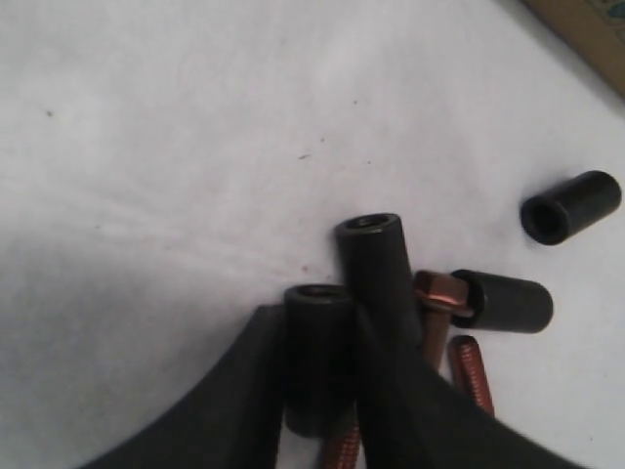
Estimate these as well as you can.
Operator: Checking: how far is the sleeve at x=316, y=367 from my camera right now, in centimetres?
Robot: From the viewpoint of this photo, the sleeve at x=316, y=367 is 10.5 centimetres away.
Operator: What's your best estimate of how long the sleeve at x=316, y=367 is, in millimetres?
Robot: Lengthwise, the sleeve at x=316, y=367 comes in at around 34 millimetres.
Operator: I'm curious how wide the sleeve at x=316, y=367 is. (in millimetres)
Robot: The width across the sleeve at x=316, y=367 works out to 14 millimetres.
